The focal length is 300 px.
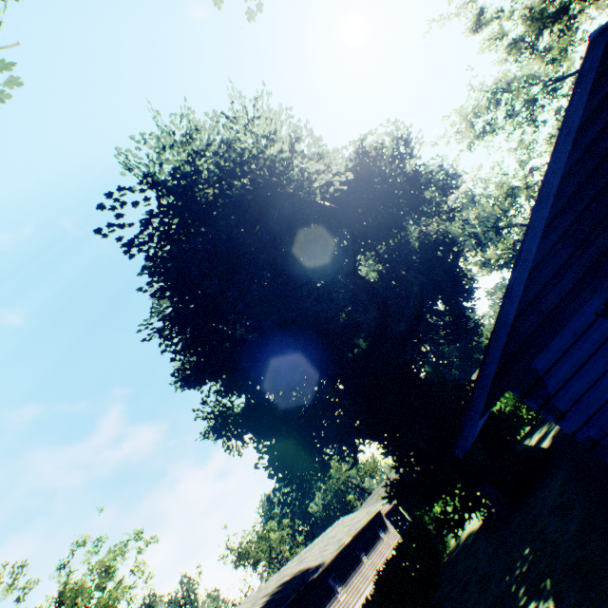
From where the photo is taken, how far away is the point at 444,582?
14.9m

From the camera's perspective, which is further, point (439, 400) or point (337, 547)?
point (337, 547)

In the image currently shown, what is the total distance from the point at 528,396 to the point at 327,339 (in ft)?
44.3

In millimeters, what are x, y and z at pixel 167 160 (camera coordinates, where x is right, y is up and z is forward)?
(-7855, 8293, 17516)

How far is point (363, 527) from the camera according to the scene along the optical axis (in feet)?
103

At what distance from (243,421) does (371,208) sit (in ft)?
64.7

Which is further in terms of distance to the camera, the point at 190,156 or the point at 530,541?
the point at 190,156

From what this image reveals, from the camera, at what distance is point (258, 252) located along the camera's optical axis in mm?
16078

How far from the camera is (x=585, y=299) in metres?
4.58

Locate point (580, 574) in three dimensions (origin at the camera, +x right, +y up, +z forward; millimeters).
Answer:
(6604, -6446, 7250)

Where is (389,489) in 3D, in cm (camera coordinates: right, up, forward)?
(498, -1076, 1761)

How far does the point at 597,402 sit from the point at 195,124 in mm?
17088

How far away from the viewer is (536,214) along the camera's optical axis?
4613mm

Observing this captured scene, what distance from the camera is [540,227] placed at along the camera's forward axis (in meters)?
4.63

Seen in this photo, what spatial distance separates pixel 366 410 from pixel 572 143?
15777mm

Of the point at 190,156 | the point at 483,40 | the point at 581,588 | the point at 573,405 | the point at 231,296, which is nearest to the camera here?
the point at 573,405

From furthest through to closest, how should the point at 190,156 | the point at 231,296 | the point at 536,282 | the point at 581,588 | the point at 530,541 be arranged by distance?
the point at 231,296 > the point at 190,156 > the point at 530,541 > the point at 581,588 > the point at 536,282

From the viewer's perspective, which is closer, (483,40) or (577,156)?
(577,156)

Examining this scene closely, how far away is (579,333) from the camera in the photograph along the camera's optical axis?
4551 mm

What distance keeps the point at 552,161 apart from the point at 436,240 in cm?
2038

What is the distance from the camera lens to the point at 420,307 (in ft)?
66.8

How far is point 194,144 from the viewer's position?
17719 mm

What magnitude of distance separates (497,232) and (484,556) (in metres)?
36.6
